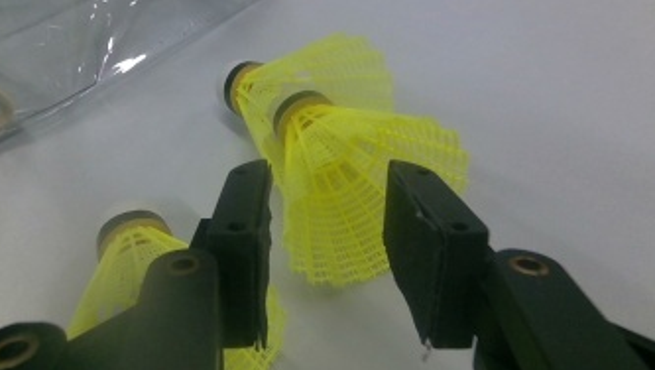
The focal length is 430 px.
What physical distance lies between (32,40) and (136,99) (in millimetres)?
115

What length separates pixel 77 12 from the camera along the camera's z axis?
0.28 metres

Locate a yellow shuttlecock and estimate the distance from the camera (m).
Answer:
(347, 189), 0.169 m

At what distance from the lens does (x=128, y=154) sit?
19.9 centimetres

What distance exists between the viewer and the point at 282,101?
0.17 m

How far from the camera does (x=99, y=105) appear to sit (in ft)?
0.73

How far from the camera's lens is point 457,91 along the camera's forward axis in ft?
0.67

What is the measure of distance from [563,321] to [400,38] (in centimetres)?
19.5

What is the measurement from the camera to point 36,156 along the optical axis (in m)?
0.20

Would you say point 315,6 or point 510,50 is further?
point 315,6

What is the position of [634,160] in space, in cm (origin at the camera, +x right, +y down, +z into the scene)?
(11.8, -1.0, 17.5)

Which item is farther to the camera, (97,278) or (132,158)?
(132,158)

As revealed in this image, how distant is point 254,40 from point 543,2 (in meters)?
0.16

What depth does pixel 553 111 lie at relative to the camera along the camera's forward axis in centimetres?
19.3

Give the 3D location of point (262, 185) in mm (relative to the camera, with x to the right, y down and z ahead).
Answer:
(-15, 0, 94)

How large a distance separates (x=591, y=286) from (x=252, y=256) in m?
0.12

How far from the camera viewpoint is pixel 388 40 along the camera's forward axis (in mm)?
231

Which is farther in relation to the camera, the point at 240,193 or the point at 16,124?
the point at 16,124
